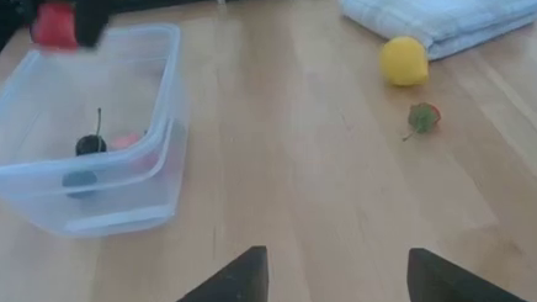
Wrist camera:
Turned upside down, would this picture show the dark round berry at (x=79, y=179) on the gripper's left?
no

If the gripper visits the dark round berry and then comes home, is the outward part of the trip rightward as seen from the wrist camera?
no

With pixel columns counted from the left edge, is the centre column minus the cloth at (x=451, y=15)'s column negative or positive?
negative

If the cloth at (x=451, y=15) were shoved to the right across the picture, would it head toward the middle or the edge?
the edge

